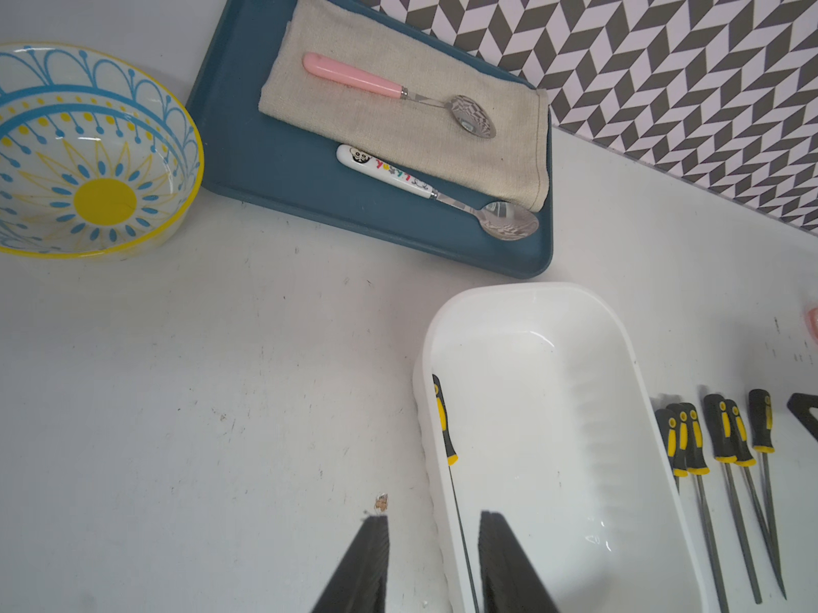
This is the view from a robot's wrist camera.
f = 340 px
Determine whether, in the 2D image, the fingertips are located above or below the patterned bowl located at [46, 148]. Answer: below
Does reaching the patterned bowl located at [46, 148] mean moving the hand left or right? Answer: left
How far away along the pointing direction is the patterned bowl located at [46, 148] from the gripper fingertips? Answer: 18.8 centimeters
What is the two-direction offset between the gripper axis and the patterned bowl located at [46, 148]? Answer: left by 23.9 centimeters; up by 8.2 centimeters
